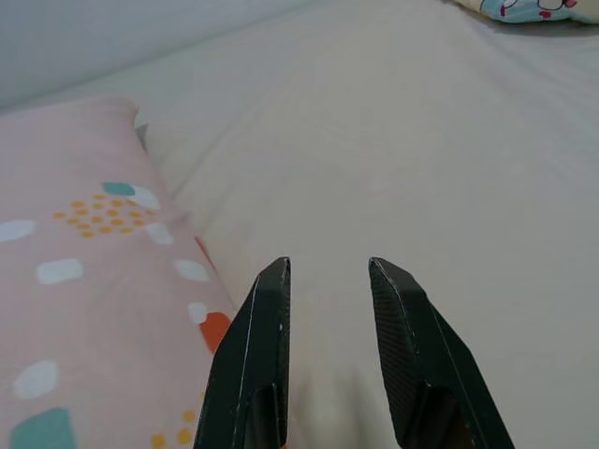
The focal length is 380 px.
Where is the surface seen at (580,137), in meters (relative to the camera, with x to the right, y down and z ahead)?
(0.265, -0.080, 0.356)

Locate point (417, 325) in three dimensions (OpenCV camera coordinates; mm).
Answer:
(25, 21, 79)

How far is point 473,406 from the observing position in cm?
6.5

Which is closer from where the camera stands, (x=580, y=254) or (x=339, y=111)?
(x=580, y=254)

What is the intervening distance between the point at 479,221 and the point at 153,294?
0.820ft

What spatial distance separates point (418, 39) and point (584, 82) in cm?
25.1

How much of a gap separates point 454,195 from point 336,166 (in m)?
0.122

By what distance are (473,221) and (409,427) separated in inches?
10.44

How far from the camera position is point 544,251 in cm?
27.6

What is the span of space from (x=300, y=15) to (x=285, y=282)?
862 mm

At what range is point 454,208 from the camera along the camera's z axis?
1.060ft

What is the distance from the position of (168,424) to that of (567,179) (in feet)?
1.144

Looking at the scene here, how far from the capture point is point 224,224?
0.369m

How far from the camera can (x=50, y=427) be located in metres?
0.135

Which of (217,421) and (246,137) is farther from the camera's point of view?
(246,137)

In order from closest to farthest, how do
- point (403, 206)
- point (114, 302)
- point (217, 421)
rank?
1. point (217, 421)
2. point (114, 302)
3. point (403, 206)

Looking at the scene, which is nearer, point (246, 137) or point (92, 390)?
point (92, 390)

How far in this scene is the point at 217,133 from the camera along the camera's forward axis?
1.655 feet

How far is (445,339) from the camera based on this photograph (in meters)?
0.077

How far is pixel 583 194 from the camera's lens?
1.007 ft

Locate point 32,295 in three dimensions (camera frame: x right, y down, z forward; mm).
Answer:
(-111, 30, 159)

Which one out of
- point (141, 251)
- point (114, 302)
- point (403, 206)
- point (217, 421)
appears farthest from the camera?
point (403, 206)

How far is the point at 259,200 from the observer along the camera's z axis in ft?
1.259
